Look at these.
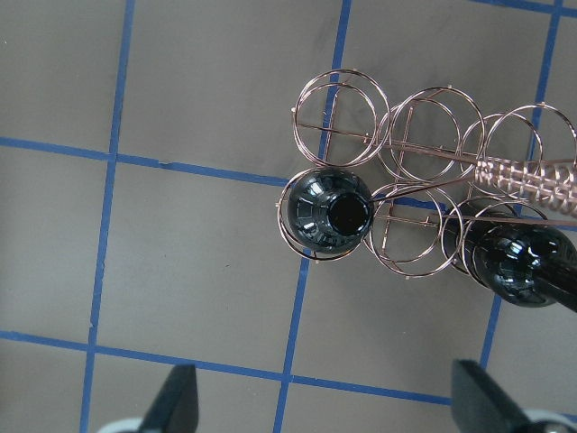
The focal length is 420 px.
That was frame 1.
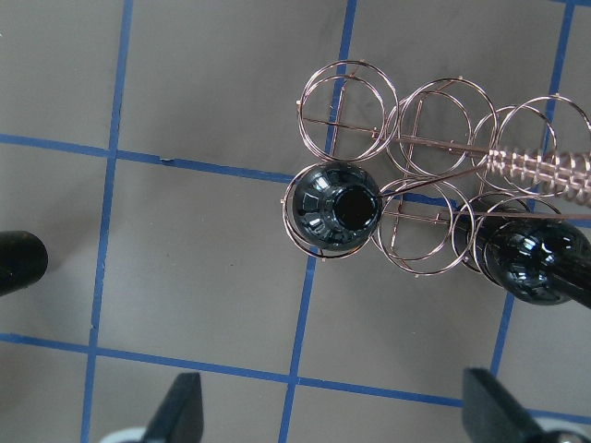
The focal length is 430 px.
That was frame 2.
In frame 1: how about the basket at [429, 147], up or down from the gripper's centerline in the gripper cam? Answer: I'd say up.
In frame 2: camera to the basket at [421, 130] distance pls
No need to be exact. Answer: It's 48 centimetres away.
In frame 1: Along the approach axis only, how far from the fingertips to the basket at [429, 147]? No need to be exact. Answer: 34 centimetres along the approach axis.
